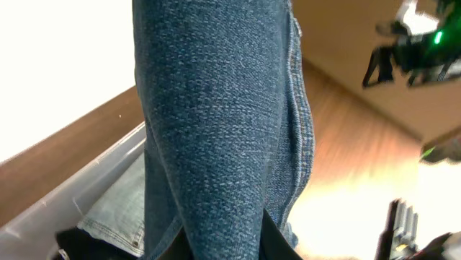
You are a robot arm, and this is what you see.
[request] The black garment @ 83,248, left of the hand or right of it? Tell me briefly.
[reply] The black garment @ 83,248? left.
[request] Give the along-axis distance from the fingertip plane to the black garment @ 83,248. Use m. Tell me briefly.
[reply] 0.158 m in the pointing direction.
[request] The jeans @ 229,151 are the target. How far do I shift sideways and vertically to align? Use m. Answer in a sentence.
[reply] The offset is 0.001 m to the right and 0.035 m up.
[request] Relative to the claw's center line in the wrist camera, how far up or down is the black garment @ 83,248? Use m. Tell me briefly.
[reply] 0.232 m down relative to the gripper axis.
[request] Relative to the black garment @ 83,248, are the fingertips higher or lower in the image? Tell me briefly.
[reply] In the image, the fingertips appear higher than the black garment @ 83,248.
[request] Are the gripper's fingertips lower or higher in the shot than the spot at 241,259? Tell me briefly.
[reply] The gripper's fingertips are higher in the shot.
